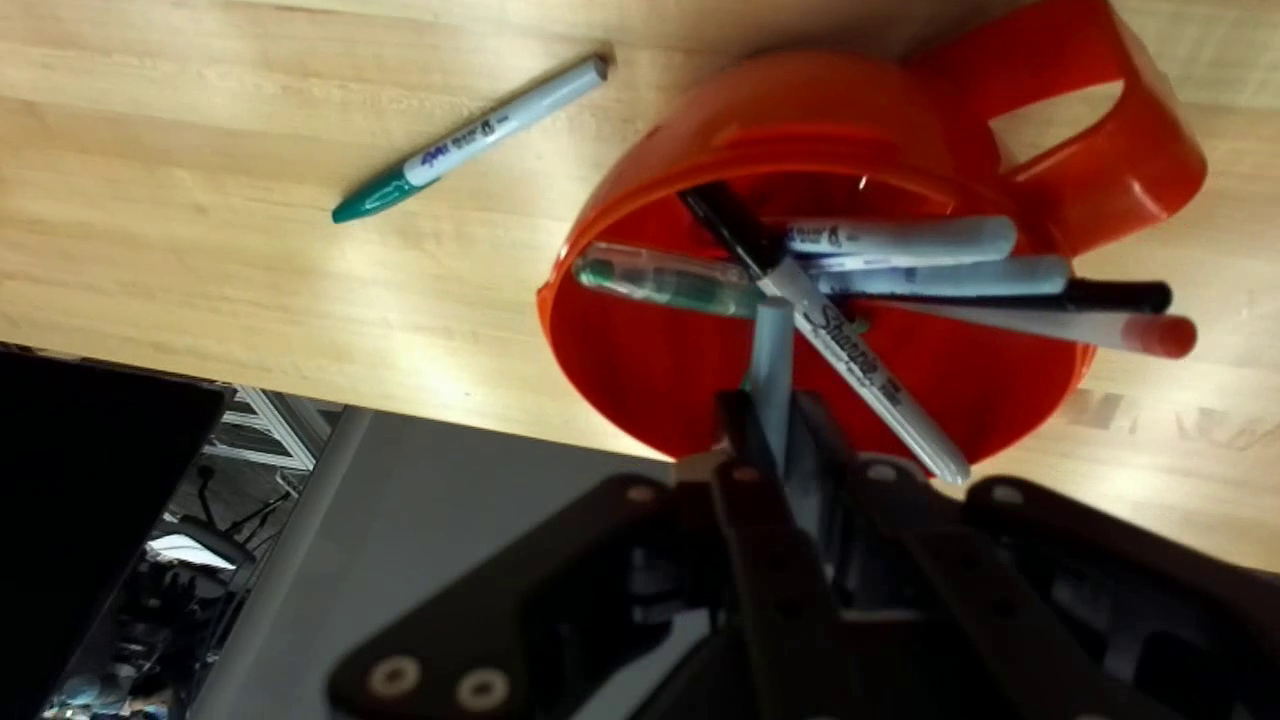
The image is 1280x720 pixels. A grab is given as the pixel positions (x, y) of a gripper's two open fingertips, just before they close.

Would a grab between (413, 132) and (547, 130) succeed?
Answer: No

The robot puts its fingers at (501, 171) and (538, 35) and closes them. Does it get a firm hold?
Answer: No

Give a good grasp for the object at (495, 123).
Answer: [[418, 110], [483, 179]]

